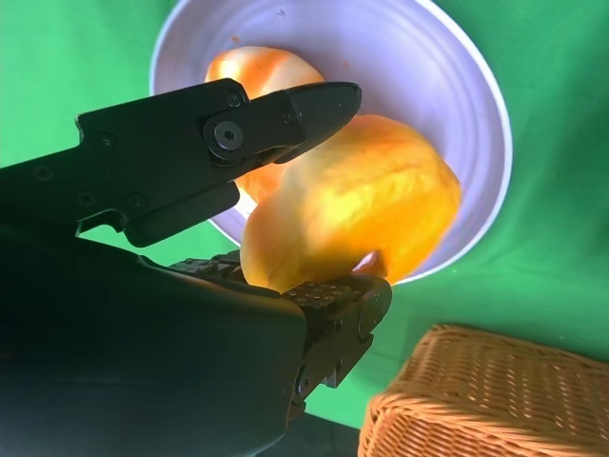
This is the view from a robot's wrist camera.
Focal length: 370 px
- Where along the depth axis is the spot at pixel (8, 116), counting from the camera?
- 0.305 metres
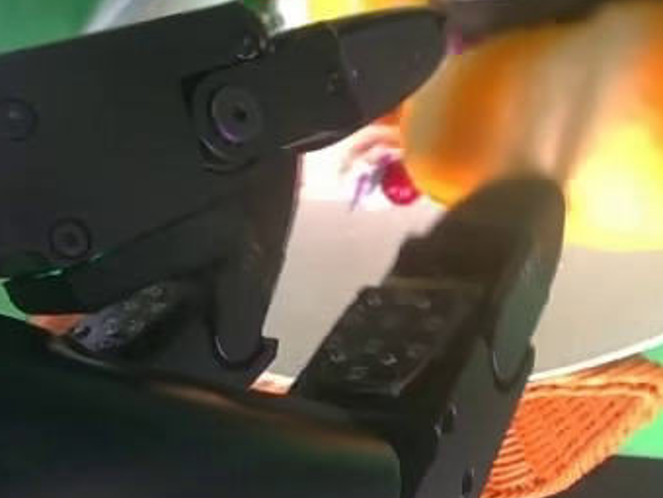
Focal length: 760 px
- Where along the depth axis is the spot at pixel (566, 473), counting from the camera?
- 0.396 metres
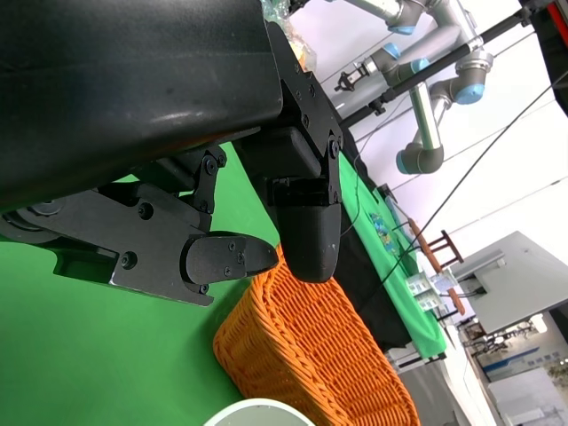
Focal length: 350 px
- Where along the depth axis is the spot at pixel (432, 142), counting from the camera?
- 1.351 metres
